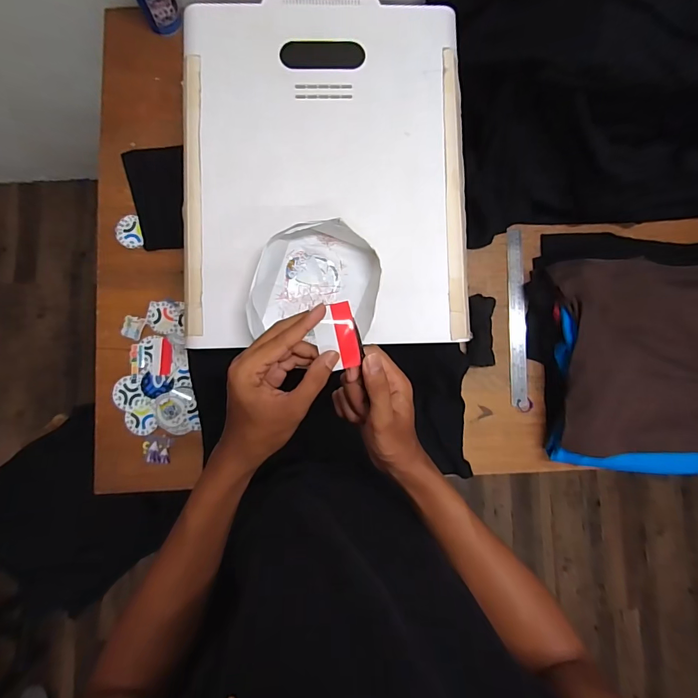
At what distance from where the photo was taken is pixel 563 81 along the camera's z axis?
21.74 inches

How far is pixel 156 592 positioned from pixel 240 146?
0.542m

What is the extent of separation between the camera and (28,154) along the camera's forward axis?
145.8cm

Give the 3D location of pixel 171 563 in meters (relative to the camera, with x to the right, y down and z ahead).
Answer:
(-0.158, 0.189, 0.359)

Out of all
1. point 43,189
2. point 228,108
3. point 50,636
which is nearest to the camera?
point 228,108

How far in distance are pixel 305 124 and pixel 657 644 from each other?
6.909 ft

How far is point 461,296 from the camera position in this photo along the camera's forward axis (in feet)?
1.886

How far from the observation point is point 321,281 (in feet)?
1.804

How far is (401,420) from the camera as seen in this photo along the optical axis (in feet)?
1.265

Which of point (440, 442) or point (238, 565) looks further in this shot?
point (440, 442)

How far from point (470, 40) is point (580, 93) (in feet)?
0.672

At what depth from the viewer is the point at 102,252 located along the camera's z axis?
0.687m

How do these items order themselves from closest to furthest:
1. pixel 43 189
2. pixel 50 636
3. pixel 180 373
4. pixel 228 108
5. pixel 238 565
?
1. pixel 238 565
2. pixel 228 108
3. pixel 180 373
4. pixel 50 636
5. pixel 43 189

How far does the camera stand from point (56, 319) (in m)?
1.453

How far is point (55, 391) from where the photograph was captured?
1.408 meters

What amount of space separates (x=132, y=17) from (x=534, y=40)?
71.4 centimetres

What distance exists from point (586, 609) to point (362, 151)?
179.7cm

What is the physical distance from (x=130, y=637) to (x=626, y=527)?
1.758 meters

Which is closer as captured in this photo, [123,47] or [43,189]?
[123,47]

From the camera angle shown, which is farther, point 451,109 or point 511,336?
point 511,336

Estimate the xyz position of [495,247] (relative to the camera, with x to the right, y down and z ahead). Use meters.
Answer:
(0.271, -0.190, 0.746)

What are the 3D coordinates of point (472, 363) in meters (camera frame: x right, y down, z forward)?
(0.218, 0.024, 0.721)

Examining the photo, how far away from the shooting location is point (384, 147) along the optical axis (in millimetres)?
566
